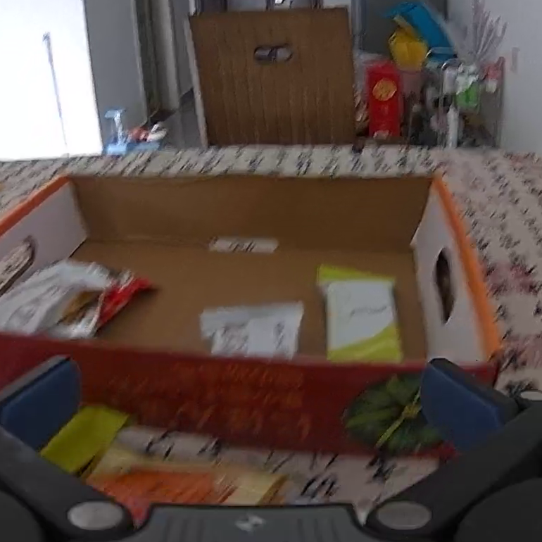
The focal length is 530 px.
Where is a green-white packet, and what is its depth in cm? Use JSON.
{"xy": [360, 312], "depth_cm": 32.4}
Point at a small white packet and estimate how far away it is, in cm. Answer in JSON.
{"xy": [255, 329], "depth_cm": 31.6}
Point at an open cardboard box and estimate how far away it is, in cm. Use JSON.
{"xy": [452, 224], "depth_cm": 32.8}
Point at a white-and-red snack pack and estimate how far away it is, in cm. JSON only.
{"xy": [54, 305], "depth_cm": 30.7}
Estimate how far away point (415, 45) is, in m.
2.41
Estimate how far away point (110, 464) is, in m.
0.23
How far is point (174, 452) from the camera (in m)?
0.26
